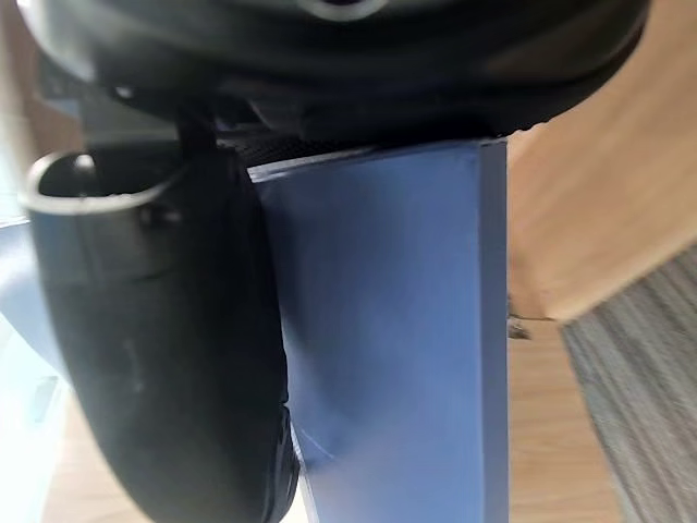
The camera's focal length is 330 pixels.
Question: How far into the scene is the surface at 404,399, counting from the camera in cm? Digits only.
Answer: 7.8

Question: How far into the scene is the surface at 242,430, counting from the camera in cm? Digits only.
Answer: 6.4

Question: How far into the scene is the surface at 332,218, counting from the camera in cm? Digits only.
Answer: 6.8

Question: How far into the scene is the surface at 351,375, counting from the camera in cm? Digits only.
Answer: 8.3

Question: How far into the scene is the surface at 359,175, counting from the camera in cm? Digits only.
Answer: 6.3

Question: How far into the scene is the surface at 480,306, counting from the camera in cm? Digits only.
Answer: 6.1

